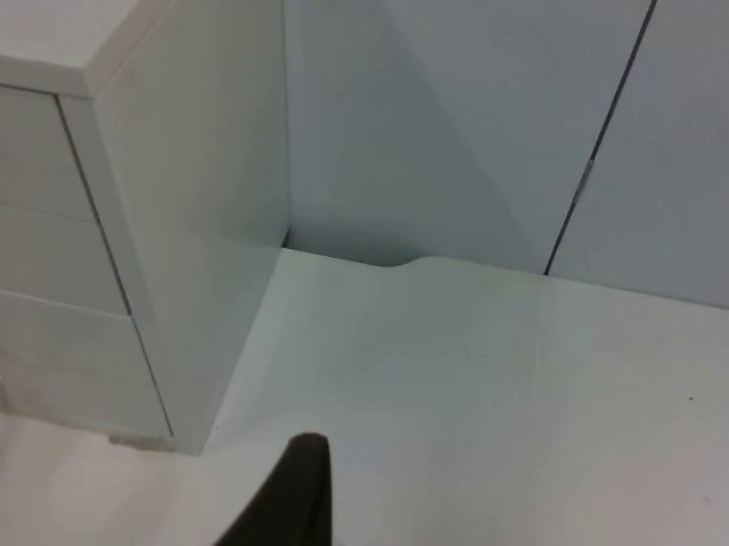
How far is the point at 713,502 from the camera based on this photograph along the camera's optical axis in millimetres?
541

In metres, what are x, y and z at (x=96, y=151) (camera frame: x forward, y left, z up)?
(0.310, 0.118, 0.063)

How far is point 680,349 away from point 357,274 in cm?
30.6

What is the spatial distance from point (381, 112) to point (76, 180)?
310 millimetres

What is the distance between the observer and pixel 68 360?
46.5cm

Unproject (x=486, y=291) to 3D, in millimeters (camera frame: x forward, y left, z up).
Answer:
(671, -120, 1)

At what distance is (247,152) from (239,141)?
2.4cm

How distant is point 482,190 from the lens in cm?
62.3

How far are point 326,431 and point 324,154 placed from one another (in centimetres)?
24.8

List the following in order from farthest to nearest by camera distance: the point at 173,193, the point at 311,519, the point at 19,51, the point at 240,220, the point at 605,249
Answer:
the point at 605,249 > the point at 240,220 > the point at 173,193 > the point at 19,51 > the point at 311,519

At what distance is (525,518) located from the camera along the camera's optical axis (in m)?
0.52

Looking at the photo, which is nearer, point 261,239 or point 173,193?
point 173,193

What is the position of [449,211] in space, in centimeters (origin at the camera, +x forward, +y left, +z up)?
(65.1, -8.1, 7.7)

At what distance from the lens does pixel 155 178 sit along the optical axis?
0.36 meters

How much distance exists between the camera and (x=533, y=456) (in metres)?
0.56

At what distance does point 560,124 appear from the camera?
1.820 ft

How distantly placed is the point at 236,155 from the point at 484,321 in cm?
28.6

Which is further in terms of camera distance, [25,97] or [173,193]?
[173,193]

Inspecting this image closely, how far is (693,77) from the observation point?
502 mm

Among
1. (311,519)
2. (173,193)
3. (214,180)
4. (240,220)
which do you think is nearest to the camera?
(311,519)

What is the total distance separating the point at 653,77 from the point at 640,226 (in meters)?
0.15

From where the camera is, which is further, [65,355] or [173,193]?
[65,355]

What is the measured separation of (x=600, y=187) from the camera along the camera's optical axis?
1.949 ft
